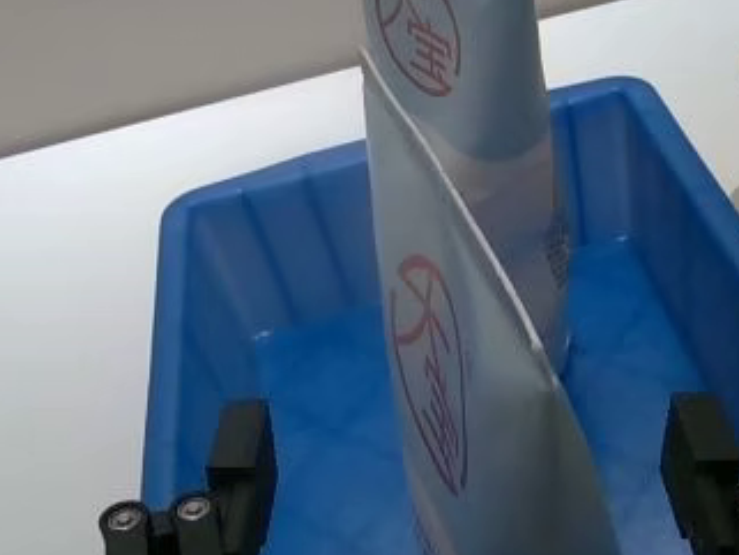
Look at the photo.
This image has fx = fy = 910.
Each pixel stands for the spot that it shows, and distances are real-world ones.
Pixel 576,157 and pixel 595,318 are 62 mm apart.
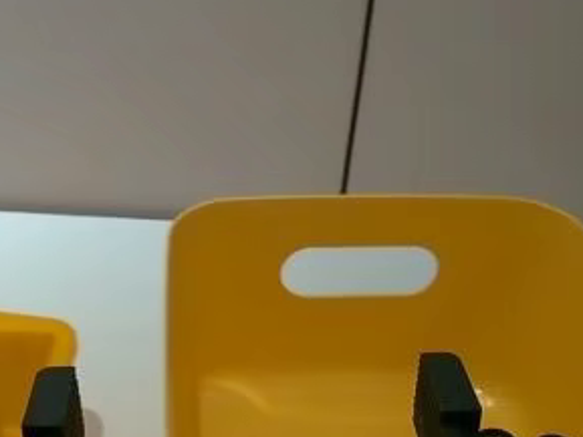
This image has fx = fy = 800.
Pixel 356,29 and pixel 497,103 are 111 mm apart.
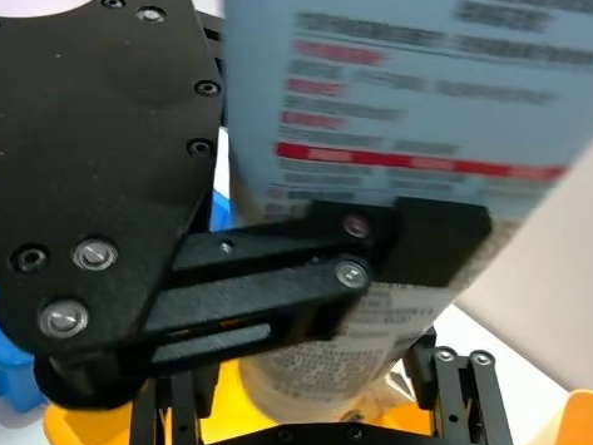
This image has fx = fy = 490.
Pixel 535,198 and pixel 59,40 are 101 mm apart.
